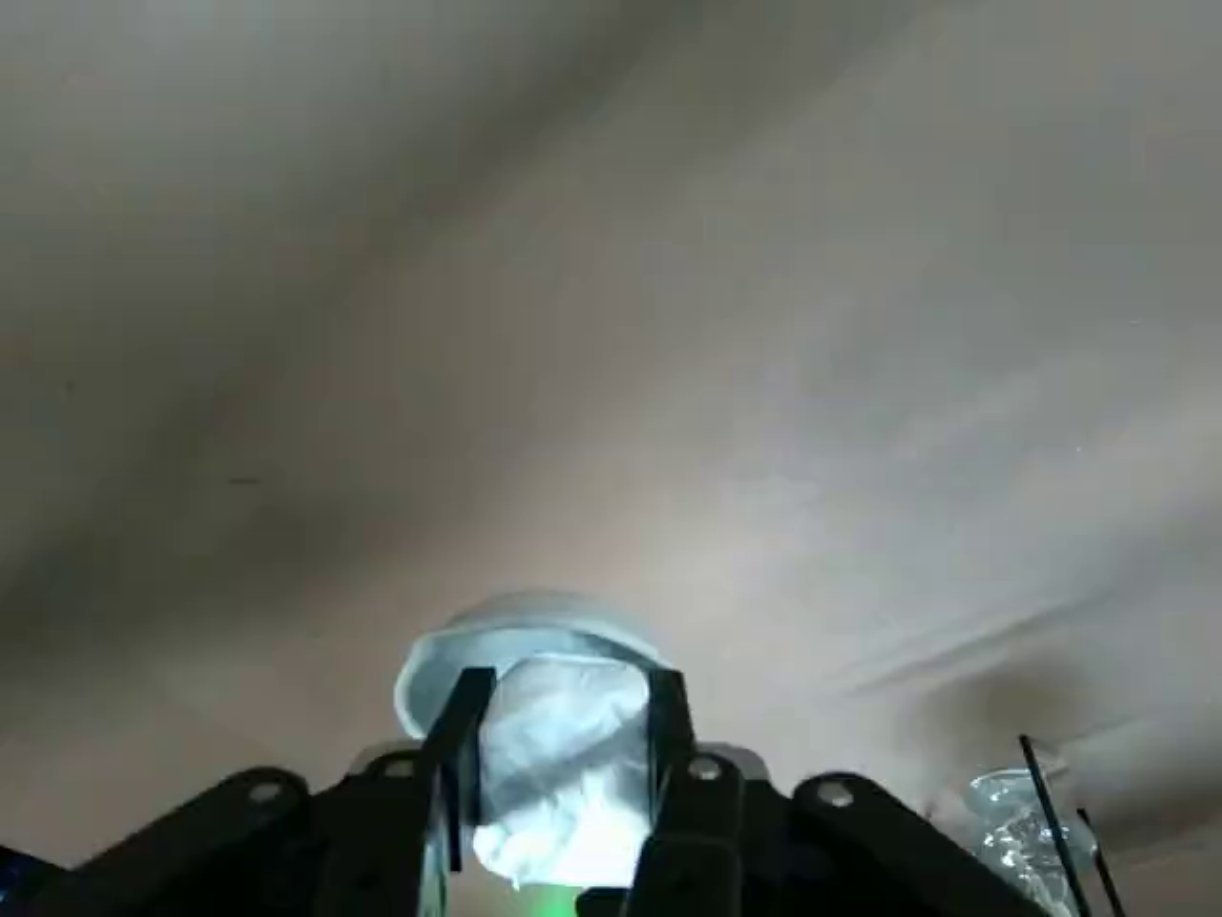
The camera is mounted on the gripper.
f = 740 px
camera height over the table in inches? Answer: 11.5 inches
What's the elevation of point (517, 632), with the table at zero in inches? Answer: 6.9 inches
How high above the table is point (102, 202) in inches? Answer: 0.0 inches
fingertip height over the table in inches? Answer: 7.6 inches
